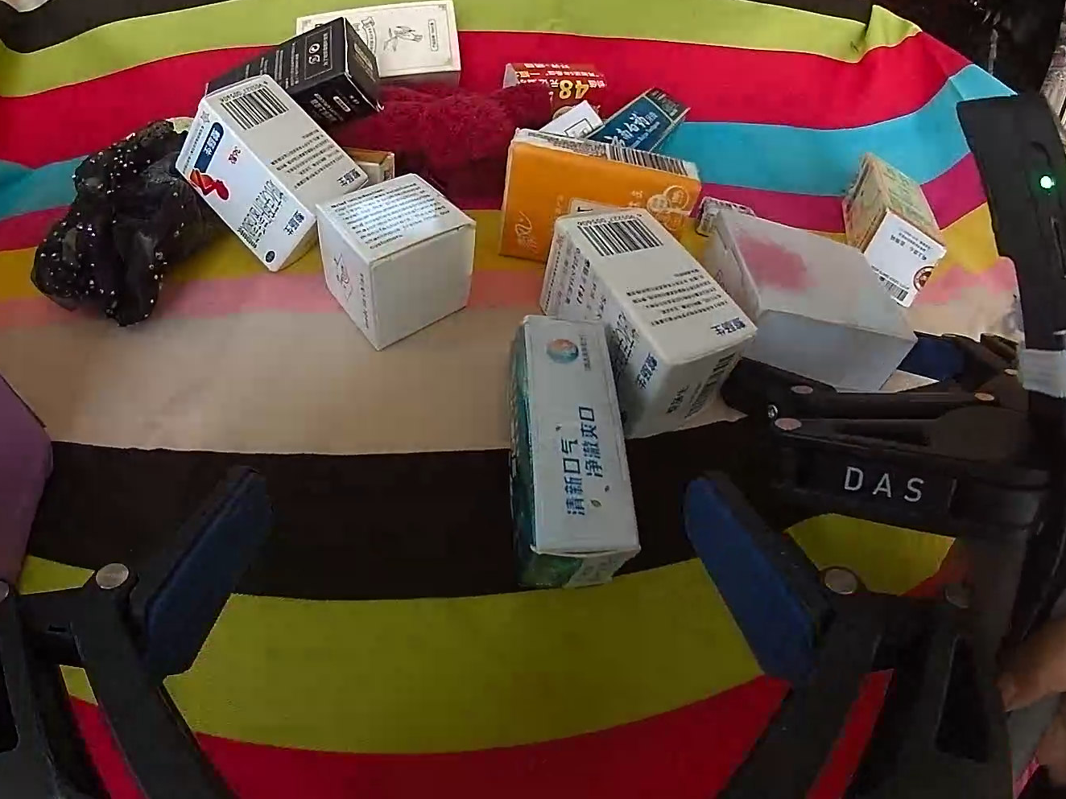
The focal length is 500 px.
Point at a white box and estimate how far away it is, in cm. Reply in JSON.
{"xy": [397, 249], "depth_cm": 13.9}
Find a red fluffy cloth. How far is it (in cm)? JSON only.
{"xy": [451, 137], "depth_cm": 20.5}
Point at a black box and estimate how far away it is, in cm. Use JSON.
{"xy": [325, 67], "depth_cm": 18.2}
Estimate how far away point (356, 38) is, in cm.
19.7
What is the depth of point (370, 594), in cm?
10.7
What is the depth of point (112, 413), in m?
0.130
